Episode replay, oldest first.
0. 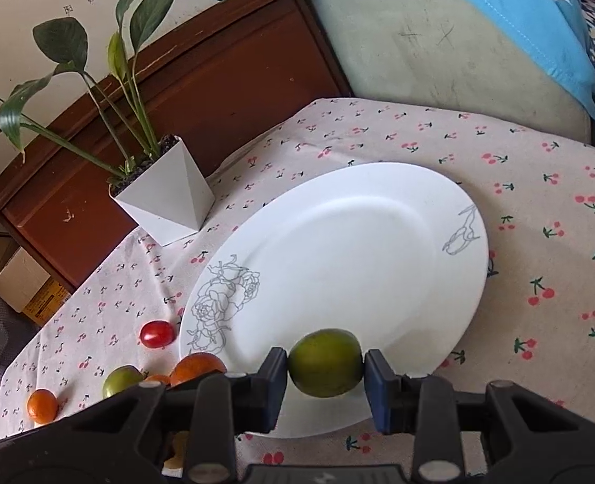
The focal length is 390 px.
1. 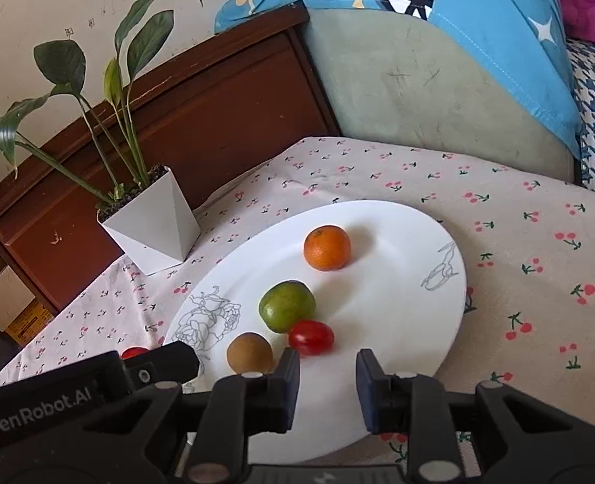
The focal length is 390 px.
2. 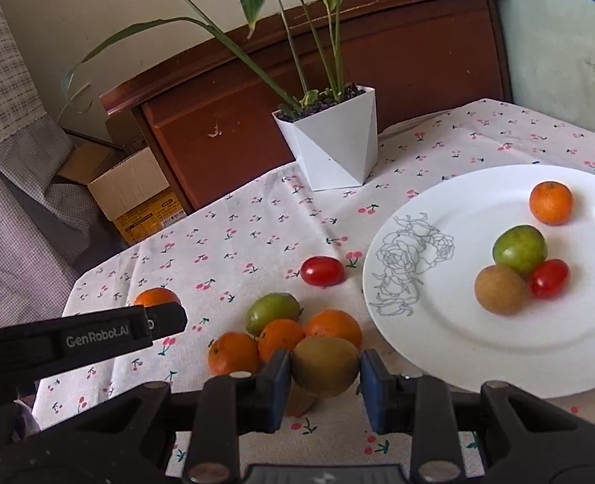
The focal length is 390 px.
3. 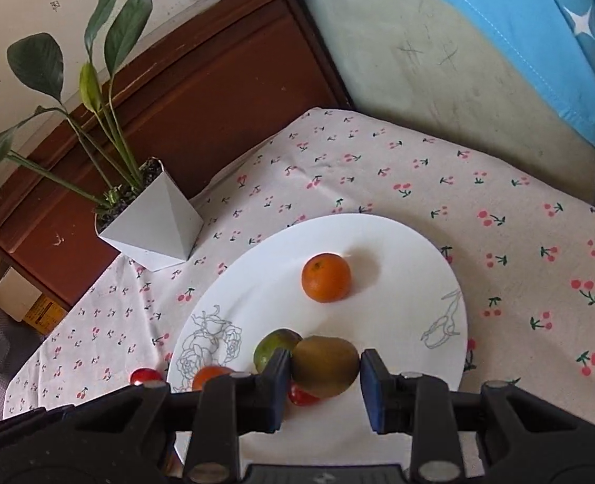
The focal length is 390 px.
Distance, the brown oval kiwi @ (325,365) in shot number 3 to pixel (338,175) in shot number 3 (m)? 0.234 m.
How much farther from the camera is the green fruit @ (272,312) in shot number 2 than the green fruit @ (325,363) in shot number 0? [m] 0.100 m.
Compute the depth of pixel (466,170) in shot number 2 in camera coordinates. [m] 0.328 m.
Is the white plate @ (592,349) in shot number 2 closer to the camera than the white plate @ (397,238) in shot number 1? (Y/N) Y.
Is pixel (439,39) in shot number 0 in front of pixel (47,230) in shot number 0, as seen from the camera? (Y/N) Y.
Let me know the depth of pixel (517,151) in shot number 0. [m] 0.238 m.
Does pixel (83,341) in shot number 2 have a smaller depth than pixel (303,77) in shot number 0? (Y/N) Y.
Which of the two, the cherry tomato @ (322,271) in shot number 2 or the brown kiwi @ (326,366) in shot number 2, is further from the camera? The cherry tomato.
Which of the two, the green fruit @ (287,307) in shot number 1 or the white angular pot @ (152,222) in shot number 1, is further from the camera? The white angular pot.
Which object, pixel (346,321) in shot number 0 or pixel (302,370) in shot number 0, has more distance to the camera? Pixel (346,321) in shot number 0.
